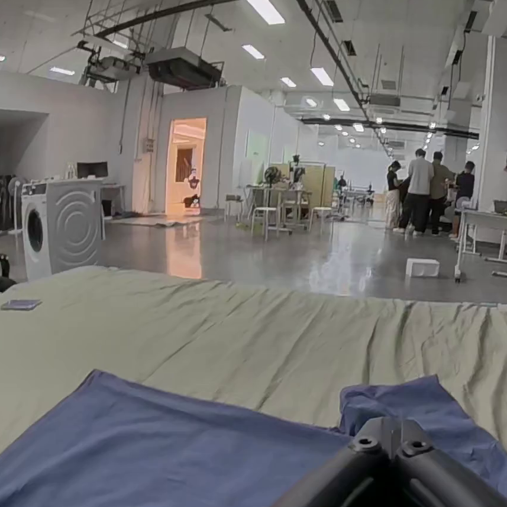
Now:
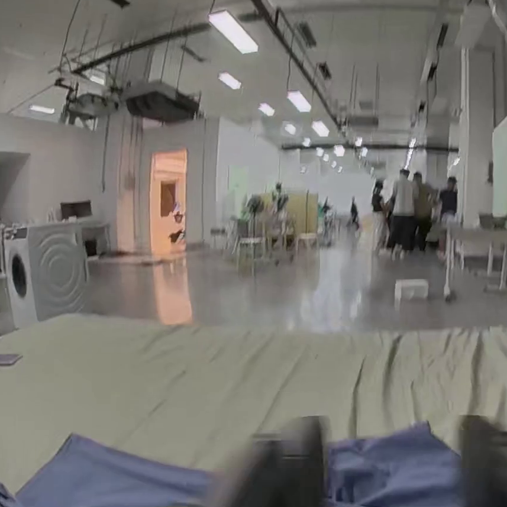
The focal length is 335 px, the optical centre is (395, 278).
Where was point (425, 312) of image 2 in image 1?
[435, 289]
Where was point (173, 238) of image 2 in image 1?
[187, 203]
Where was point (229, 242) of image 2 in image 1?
[244, 210]
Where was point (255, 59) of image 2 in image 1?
[280, 32]
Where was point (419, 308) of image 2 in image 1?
[429, 285]
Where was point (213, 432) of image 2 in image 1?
[233, 373]
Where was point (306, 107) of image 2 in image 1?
[329, 82]
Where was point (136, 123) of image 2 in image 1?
[157, 88]
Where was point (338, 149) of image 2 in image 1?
[358, 126]
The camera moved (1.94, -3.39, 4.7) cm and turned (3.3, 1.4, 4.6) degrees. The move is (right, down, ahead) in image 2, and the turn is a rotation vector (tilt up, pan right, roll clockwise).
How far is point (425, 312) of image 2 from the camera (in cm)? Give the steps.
Match in image 1: (435, 289)
Lens distortion: small
With the camera's turn undone = (435, 289) rotated by (-3.3, -1.4, -4.6) degrees = (428, 305)
Disparity in y = 305 - 312 = -7 px, too small to triangulate
Estimated depth ≈ 303.5 cm
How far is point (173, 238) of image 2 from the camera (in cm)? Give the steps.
Match in image 1: (187, 203)
Lens distortion: too large to triangulate
Estimated depth ≈ 635.7 cm
